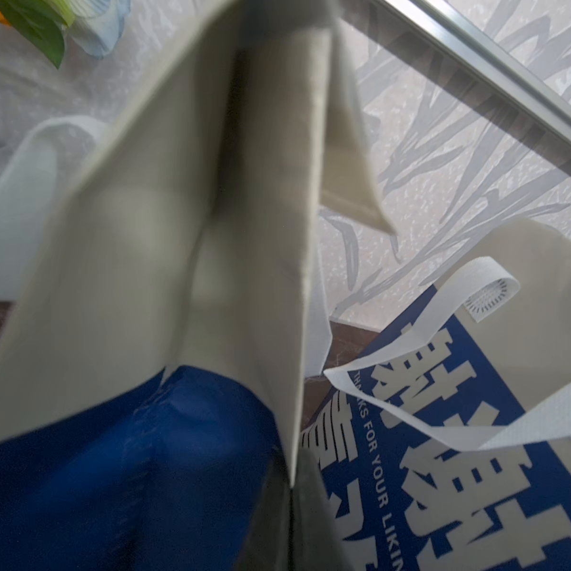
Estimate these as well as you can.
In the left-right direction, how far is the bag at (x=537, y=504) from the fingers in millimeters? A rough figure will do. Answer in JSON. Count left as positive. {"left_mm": -100}
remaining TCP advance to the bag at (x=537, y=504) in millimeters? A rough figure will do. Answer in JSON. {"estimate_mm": 16}
